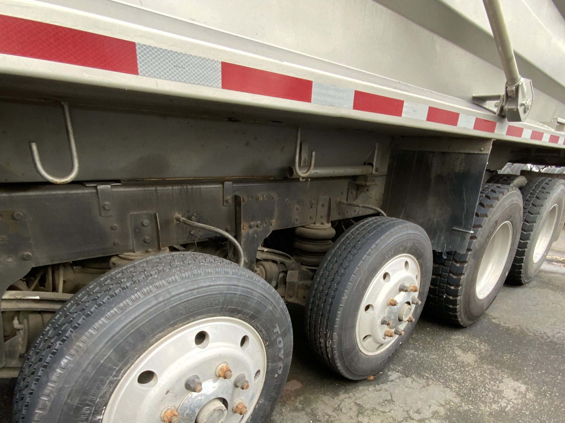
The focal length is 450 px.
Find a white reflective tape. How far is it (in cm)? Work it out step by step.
Pixel: (178, 66)
Edge pixels: (136, 57), (221, 76)
Size in the image = √((221 − 136)² + (76 − 57)²) = 87 px
Real size ≈ 13.8 cm
Distance = focal length × real size ÷ size in the image = 450 × 13.8 ÷ 87 = 71.4 cm
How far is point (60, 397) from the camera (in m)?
0.800
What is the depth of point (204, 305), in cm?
92.7
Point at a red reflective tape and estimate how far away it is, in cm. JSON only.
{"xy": [29, 39], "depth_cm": 59.2}
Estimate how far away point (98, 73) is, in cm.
65.2
